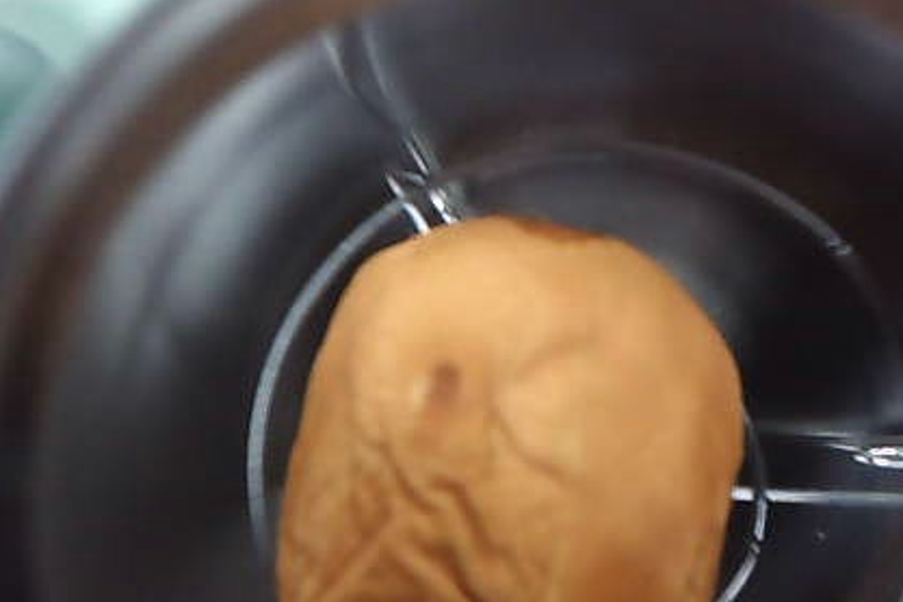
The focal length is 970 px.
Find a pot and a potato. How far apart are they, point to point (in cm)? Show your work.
Pot: pixel (83, 306), depth ≈ 14.5 cm
Potato: pixel (503, 527), depth ≈ 8.1 cm
Difference in the image plane ≈ 6.5 cm
Depth difference = 14.5 - 8.1 = 6.4 cm
Distance = sqrt(difference in the image plane^2 + depth difference^2) = sqrt(6.5^2 + 6.4^2) = 9.1 cm
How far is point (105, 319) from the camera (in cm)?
14.8
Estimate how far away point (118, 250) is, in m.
0.145
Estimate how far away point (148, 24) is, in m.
0.131
